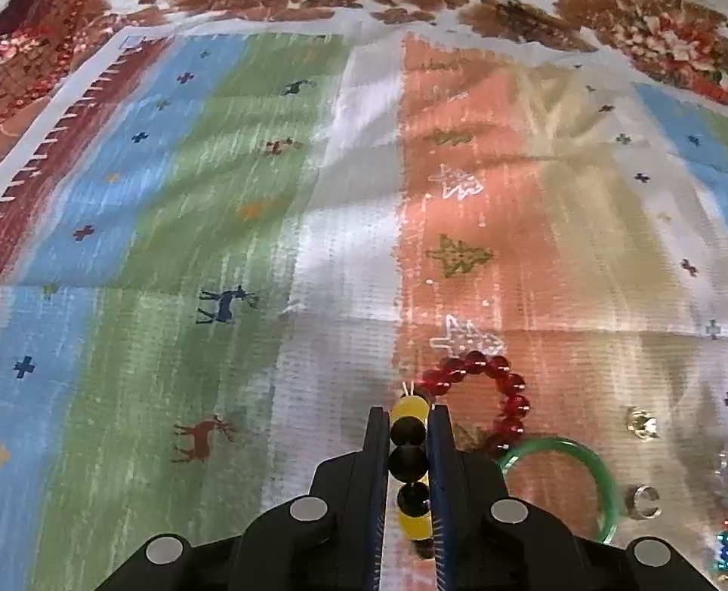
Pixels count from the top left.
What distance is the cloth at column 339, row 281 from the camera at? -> 11.1 inches.
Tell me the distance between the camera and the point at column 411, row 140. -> 14.7 inches.
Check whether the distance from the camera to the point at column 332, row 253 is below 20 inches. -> Yes.
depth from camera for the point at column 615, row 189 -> 14.1 inches.
